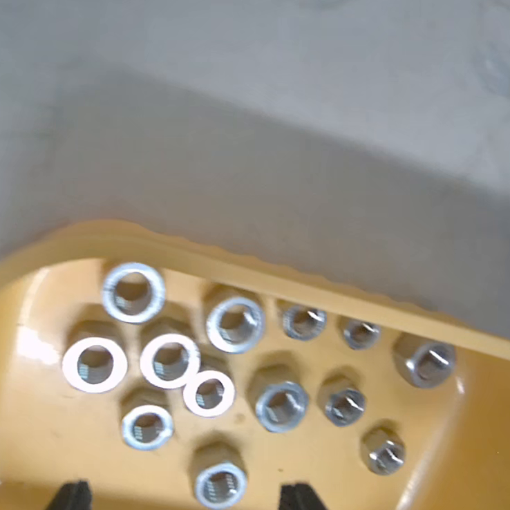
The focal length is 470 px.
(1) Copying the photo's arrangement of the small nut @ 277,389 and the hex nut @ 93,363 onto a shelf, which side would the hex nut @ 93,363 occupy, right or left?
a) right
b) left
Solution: b
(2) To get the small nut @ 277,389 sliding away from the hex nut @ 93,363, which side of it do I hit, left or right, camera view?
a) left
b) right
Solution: a
